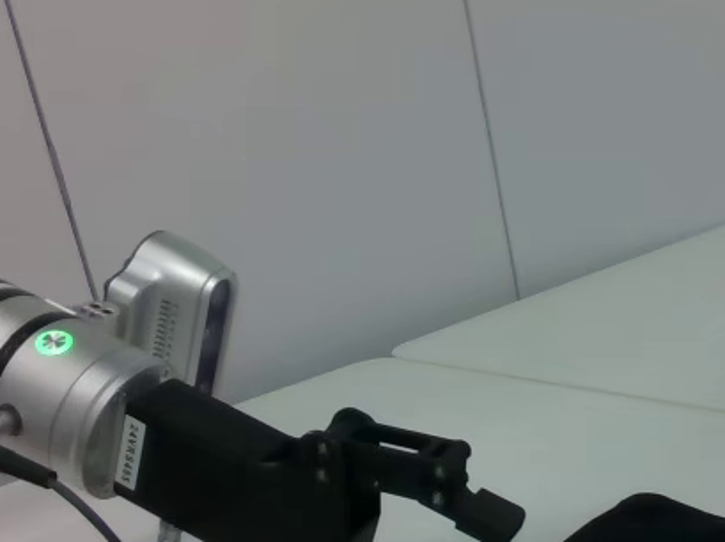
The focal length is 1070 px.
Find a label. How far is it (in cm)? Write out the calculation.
Position in the image: (132, 441)
Opposite edges: (123, 486), (137, 420)
Size in the image = sqrt((137 - 123)**2 + (486 - 420)**2) = 67 px
Physical size ~ 2.7 cm
Depth = focal length * physical size / size in the image = 1070 * 2.7 / 67 = 43.1 cm
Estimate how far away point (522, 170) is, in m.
1.065
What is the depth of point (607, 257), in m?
1.142
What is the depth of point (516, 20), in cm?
103.6
